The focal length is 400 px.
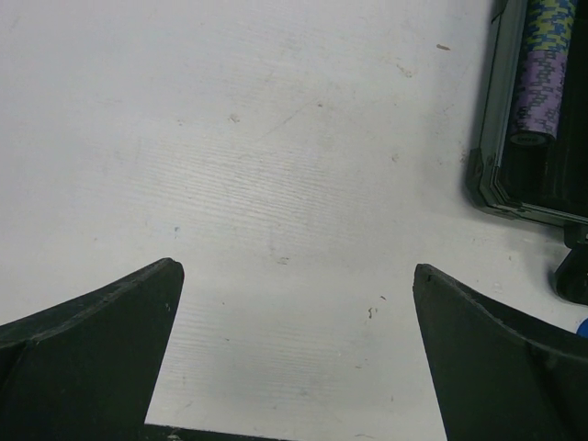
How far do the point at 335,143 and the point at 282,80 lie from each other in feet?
0.223

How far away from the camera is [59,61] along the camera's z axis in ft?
1.027

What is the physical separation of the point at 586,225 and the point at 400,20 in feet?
0.747

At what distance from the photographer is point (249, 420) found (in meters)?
0.309

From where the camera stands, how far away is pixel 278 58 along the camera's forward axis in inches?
13.00

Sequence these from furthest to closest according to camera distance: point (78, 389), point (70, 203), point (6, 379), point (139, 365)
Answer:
point (70, 203) > point (139, 365) > point (78, 389) > point (6, 379)

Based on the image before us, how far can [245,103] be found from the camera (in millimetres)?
325

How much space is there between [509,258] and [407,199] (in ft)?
0.346

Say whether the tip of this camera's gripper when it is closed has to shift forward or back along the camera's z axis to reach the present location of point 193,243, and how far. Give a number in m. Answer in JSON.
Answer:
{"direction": "forward", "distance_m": 0.165}

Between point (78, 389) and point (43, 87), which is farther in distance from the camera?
point (43, 87)

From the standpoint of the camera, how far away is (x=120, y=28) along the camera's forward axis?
12.57 inches

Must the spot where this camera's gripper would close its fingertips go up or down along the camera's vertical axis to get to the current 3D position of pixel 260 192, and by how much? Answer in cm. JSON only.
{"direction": "up", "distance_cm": 4.1}

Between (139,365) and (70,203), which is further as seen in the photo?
(70,203)

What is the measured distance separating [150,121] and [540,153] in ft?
1.047

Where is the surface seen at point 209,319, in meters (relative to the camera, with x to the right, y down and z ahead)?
(-0.065, 0.077, 0.311)

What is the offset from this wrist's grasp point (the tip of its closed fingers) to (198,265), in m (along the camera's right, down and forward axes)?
(-0.075, 0.016, 0.164)

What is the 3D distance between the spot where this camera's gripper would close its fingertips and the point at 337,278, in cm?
17.9

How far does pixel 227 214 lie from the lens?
318 millimetres

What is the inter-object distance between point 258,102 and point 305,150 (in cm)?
5.4

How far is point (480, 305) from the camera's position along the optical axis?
97 millimetres

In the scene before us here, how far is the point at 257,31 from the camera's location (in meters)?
0.330

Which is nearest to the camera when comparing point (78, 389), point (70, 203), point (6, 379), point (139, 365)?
point (6, 379)

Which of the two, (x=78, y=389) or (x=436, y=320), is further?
(x=436, y=320)

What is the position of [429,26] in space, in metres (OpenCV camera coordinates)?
(0.120, -0.171, 0.346)

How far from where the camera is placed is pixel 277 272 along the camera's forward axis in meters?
0.318

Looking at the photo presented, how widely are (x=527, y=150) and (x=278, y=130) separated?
21.1 cm

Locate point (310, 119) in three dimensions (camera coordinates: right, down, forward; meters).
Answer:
(0.014, -0.083, 0.329)
